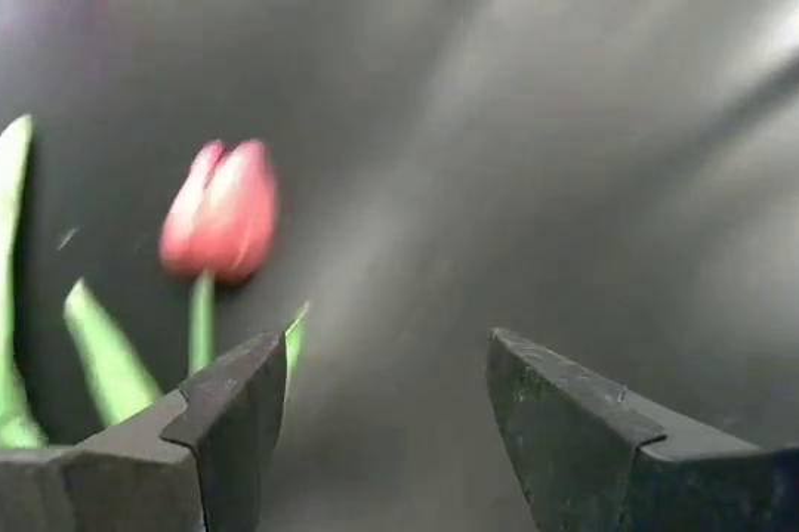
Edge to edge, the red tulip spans 3.4 cm.
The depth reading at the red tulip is 15.5 cm.
